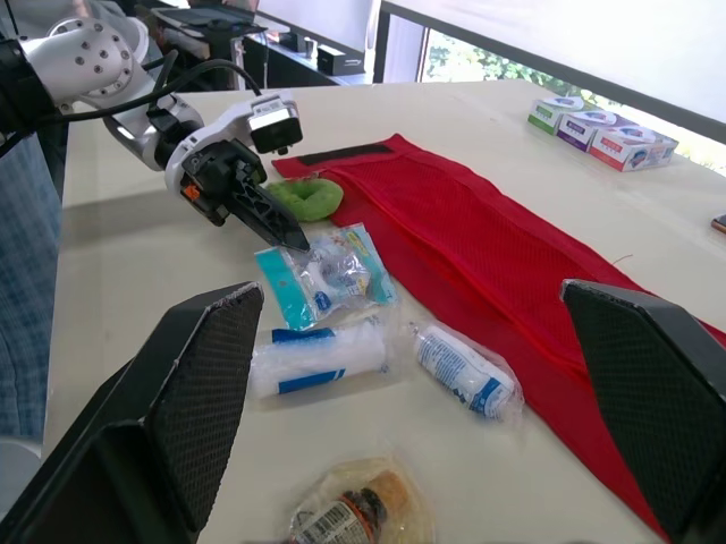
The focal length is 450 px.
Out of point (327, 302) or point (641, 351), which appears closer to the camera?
point (641, 351)

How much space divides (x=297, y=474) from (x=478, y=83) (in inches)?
29.56

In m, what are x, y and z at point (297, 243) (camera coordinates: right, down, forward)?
(-0.054, -0.025, 0.354)

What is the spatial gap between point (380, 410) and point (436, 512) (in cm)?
6.3

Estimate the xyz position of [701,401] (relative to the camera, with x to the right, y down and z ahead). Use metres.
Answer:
(0.046, 0.018, 0.060)

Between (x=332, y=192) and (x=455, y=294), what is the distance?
150 mm

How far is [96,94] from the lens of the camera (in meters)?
0.333

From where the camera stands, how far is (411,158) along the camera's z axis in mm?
514

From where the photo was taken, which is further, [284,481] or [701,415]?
[284,481]

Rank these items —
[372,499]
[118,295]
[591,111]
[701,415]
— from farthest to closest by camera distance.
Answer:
[591,111], [118,295], [372,499], [701,415]

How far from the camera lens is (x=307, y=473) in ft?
0.724

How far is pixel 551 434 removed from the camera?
256 mm

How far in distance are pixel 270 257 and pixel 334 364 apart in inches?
4.70

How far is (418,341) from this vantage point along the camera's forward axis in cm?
29.3

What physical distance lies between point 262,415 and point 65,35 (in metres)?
0.293

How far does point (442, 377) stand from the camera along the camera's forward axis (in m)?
0.276

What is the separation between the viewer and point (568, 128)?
618 mm

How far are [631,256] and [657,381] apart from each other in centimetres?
38.1

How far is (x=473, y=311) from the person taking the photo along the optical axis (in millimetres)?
330

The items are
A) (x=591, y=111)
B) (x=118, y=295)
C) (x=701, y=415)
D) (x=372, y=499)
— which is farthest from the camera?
(x=591, y=111)

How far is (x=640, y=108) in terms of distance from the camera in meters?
0.809

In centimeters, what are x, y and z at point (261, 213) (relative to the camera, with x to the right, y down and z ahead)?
(-8.0, -4.7, 34.2)

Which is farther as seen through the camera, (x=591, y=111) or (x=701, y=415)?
(x=591, y=111)
